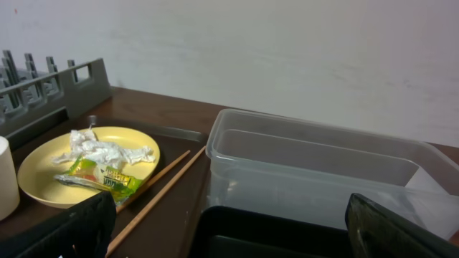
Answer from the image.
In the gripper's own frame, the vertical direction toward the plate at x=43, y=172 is down.
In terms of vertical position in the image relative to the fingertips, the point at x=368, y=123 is further up.
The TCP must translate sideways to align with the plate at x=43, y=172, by 26.6 cm to the left.
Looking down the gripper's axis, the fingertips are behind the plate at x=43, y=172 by 20.1 cm.
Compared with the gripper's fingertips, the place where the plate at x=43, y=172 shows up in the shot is higher.
